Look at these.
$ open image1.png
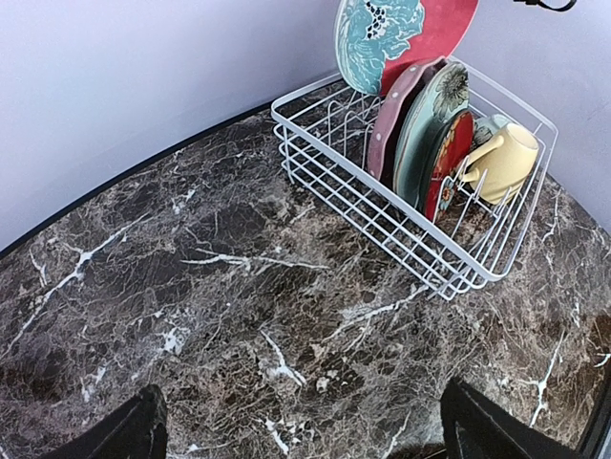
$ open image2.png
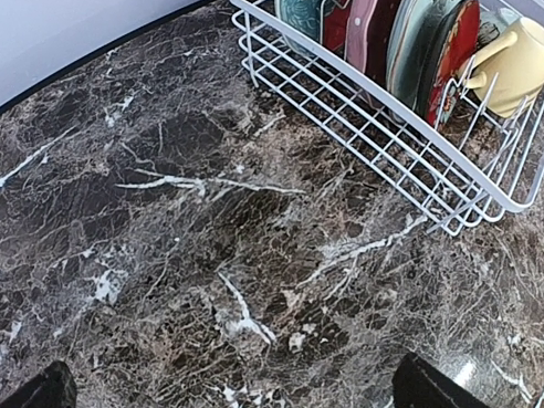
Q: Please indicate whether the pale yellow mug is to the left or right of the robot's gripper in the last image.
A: right
